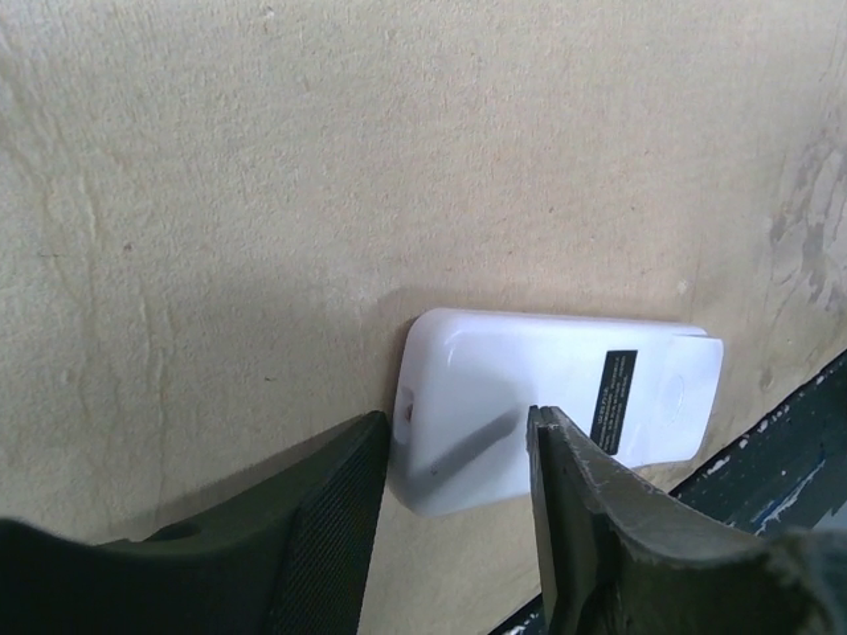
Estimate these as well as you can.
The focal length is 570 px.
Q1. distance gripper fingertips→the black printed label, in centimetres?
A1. I'd put it at 5.9 centimetres.

